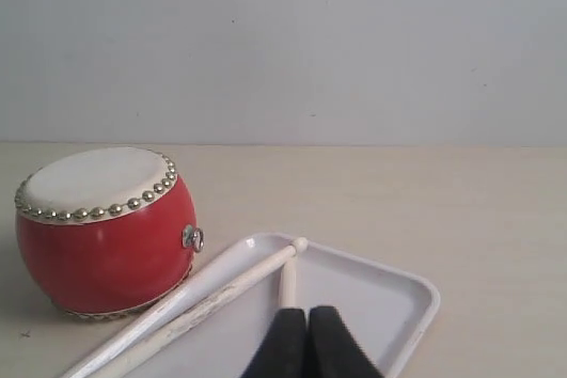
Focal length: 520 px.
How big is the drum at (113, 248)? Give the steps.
Physical size ≈ 13.8 cm
Opposite edges: (81, 152), (134, 309)
Apparent size = √((134 − 81)² + (309 − 152)²) = 166 px
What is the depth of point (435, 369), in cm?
35.8
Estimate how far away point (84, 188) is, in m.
0.392
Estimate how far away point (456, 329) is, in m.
0.392
